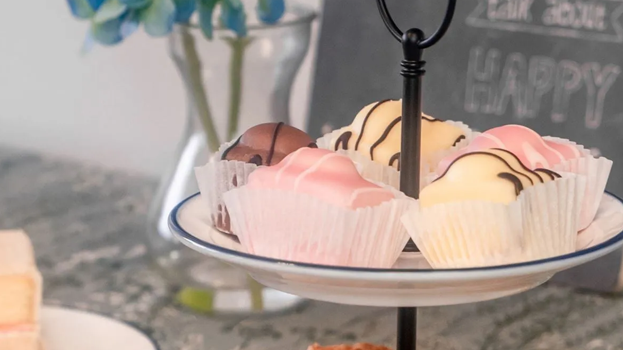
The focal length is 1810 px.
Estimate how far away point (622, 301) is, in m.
1.035
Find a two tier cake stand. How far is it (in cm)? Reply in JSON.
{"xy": [407, 292], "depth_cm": 61.2}
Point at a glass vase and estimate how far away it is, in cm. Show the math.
Position in the image: (216, 120)
Endpoints: (193, 309), (250, 25)
Apparent size = √((250 - 193)² + (309 - 25)²) = 290 px
True size ≈ 16.1 cm
Distance from the camera = focal length · true size / apparent size = 1810 · 16.1 / 290 = 100.5 cm
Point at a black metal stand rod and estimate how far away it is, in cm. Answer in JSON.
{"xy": [409, 167], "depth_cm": 64.8}
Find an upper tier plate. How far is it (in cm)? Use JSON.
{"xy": [407, 269], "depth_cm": 60.7}
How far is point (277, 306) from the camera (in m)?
1.008
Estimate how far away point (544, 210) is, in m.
0.620
